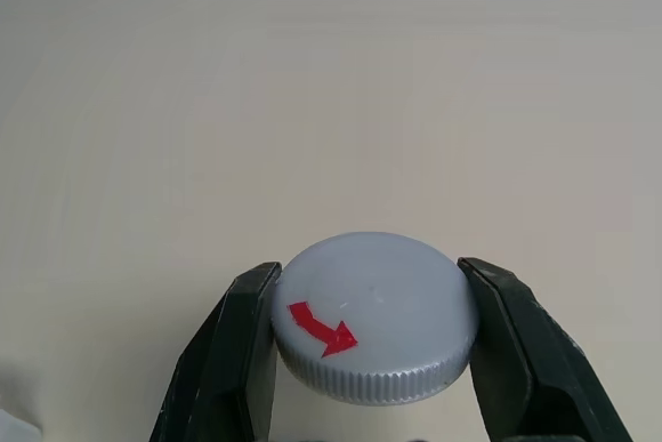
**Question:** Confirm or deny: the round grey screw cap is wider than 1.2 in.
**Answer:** yes

